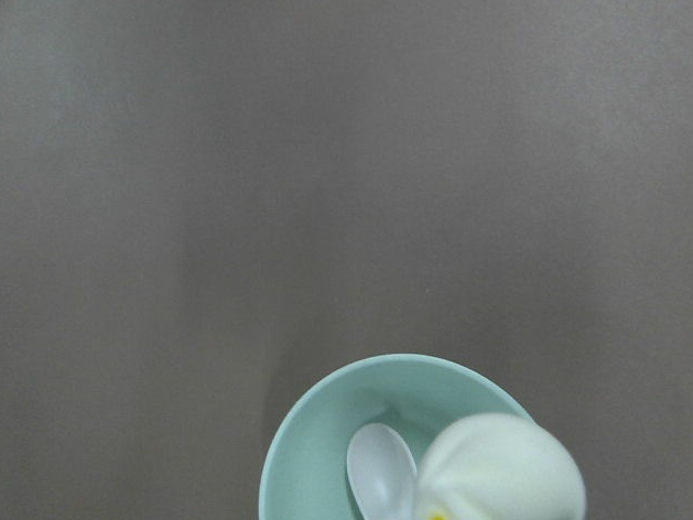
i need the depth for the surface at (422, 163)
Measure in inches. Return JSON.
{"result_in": 12.0}

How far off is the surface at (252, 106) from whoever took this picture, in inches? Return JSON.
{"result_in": 13.3}

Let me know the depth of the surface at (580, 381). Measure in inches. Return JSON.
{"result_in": 10.4}

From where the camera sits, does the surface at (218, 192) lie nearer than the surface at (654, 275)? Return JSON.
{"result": false}

